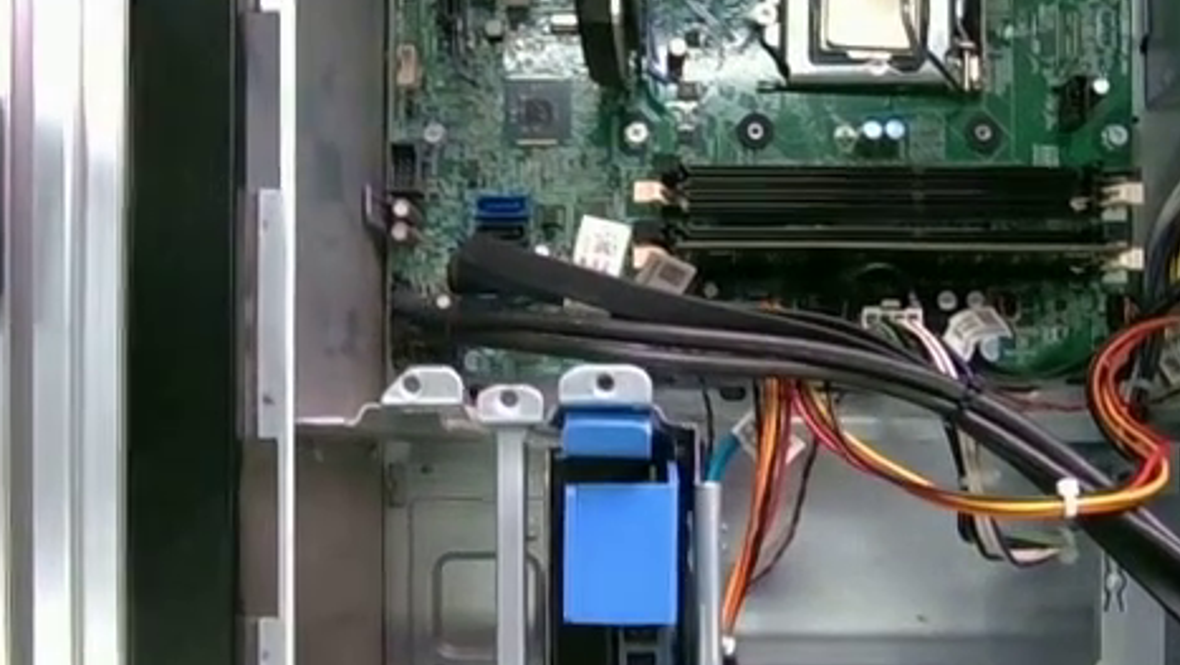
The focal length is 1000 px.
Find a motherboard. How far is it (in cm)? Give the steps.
Pixel: (764, 72)
Edge pixels: (392, 107), (1133, 107)
Span in pixels = 1133 - 392 = 741 px
Actual span ≈ 24.3 cm
Depth = focal length * actual span / span in pixels = 1000 * 24.3 / 741 = 32.8 cm
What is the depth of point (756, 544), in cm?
27.2
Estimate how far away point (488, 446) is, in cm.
33.7
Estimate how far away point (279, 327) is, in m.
0.18
